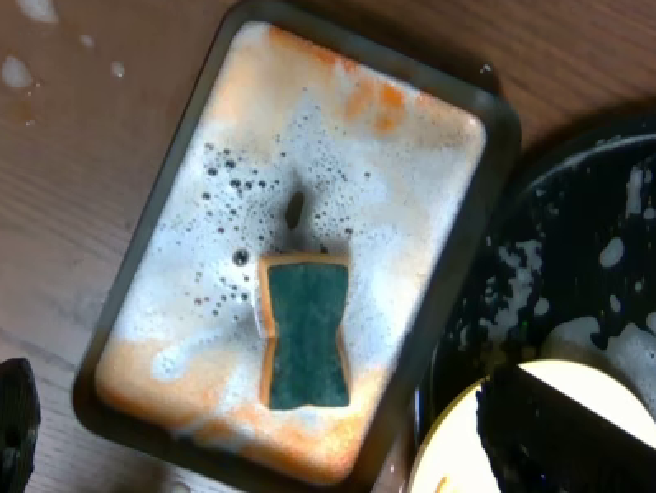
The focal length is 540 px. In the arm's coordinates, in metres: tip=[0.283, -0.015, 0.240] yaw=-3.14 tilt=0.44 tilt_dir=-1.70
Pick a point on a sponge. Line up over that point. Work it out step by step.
Sponge: at (305, 279)
Where the gripper would land: (233, 246)
Error right in the image ≈ 0.043 m
Error up in the image ≈ -0.018 m
Image right, in the arm's axes = (cos(yaw), sin(yaw)) = (cos(-3.14), sin(-3.14)) = (-1.000, -0.002)
Image up, in the arm's axes = (-sin(yaw), cos(yaw)) = (0.002, -1.000)
Move = error right * image right + error up * image up = 0.043 * (-1.000, -0.002) + (-0.018) * (0.002, -1.000) = (-0.043, 0.018) m
Goal = tip + move = (0.283, -0.015) + (-0.043, 0.018) = (0.240, 0.003) m
Distance to move = sqrt((-0.043)^2 + 0.018^2) = 0.047 m
Lined up already (within 0.02 m)? 0.047 >= 0.02, so no
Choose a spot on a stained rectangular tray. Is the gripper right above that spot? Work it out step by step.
Stained rectangular tray: at (213, 231)
Where the gripper would land: (233, 246)
Error right in the image ≈ -0.013 m
Error up in the image ≈ 0.009 m
Image right, in the arm's axes = (cos(yaw), sin(yaw)) = (cos(-3.14), sin(-3.14)) = (-1.000, -0.002)
Image up, in the arm's axes = (-sin(yaw), cos(yaw)) = (0.002, -1.000)
Move = error right * image right + error up * image up = -0.013 * (-1.000, -0.002) + 0.009 * (0.002, -1.000) = (0.013, -0.009) m
Goal = tip + move = (0.283, -0.015) + (0.013, -0.009) = (0.296, -0.024) m
Distance to move = sqrt(0.013^2 + (-0.009)^2) = 0.016 m
Lined up (within 0.02 m)? 0.016 < 0.02, so yes
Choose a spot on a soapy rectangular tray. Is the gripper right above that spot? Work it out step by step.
Soapy rectangular tray: at (129, 431)
Where the gripper would land: (233, 246)
Error right in the image ≈ -0.064 m
Error up in the image ≈ -0.117 m
Image right, in the arm's axes = (cos(yaw), sin(yaw)) = (cos(-3.14), sin(-3.14)) = (-1.000, -0.002)
Image up, in the arm's axes = (-sin(yaw), cos(yaw)) = (0.002, -1.000)
Move = error right * image right + error up * image up = -0.064 * (-1.000, -0.002) + (-0.117) * (0.002, -1.000) = (0.064, 0.117) m
Goal = tip + move = (0.283, -0.015) + (0.064, 0.117) = (0.347, 0.102) m
Distance to move = sqrt(0.064^2 + 0.117^2) = 0.133 m
Lined up (within 0.02 m)? 0.133 >= 0.02, so no
